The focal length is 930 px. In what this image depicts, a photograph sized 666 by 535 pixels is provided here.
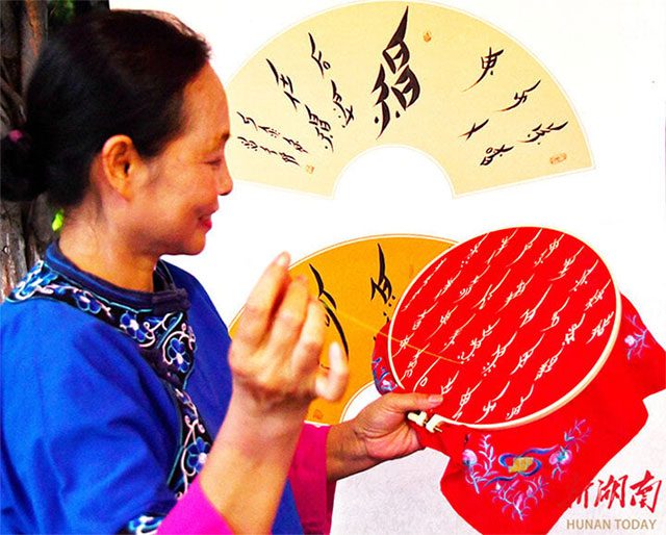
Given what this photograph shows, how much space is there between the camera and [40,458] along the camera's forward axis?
856mm

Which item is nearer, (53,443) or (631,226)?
(53,443)

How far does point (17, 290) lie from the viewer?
3.20ft

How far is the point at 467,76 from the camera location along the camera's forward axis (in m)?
1.82

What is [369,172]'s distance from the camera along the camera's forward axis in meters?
1.85

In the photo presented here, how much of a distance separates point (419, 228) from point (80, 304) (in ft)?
3.26

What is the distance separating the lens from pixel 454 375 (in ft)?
4.06

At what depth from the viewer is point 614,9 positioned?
176 centimetres

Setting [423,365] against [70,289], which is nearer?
[70,289]

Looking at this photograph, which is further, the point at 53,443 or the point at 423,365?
the point at 423,365

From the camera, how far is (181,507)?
785mm

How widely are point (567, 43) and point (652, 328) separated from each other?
0.57 m

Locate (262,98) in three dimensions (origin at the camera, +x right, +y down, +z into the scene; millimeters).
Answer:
(-140, -336, 1859)

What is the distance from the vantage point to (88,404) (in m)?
0.86

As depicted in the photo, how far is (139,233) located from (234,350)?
0.33 m

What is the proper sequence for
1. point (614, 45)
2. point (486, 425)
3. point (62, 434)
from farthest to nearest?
point (614, 45) → point (486, 425) → point (62, 434)

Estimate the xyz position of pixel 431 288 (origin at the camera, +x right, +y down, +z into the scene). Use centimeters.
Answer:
(14, 3, 134)

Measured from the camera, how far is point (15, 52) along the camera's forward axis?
181cm

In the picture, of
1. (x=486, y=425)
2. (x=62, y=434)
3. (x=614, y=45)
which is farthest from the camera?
(x=614, y=45)

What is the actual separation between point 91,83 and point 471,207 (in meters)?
1.03

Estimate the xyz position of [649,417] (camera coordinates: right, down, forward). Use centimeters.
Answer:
(61, 29, 179)

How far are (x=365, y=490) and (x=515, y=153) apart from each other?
74 centimetres

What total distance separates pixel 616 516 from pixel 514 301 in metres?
0.75
